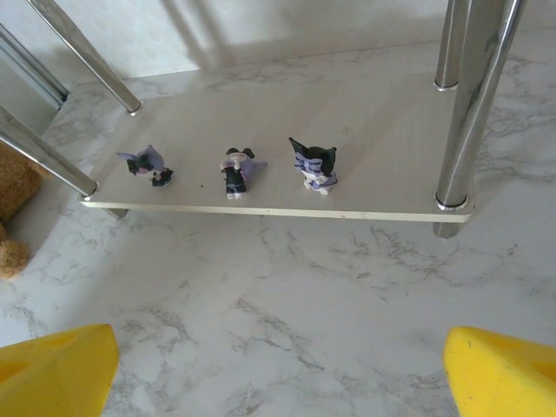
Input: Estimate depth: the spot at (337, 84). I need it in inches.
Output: ~17.6 in
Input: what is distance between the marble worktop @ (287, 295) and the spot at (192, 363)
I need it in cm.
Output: ~13.1 cm
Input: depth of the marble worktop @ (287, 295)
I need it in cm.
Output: ~39.2 cm
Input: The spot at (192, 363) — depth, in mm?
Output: ~384 mm
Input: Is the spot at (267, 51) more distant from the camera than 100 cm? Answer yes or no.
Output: No
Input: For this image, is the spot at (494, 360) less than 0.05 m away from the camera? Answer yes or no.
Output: No
